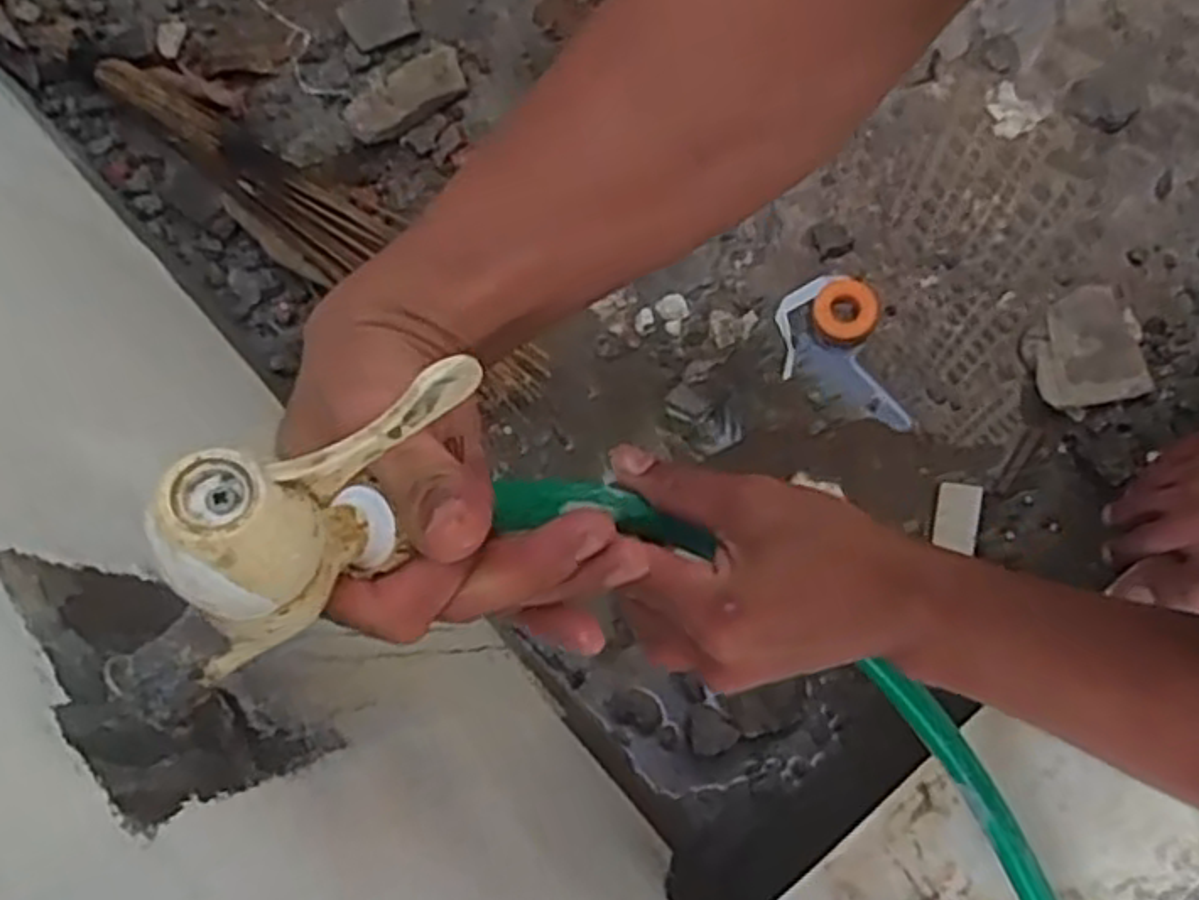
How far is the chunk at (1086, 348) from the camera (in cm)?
83.0
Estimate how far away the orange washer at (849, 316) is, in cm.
84.6
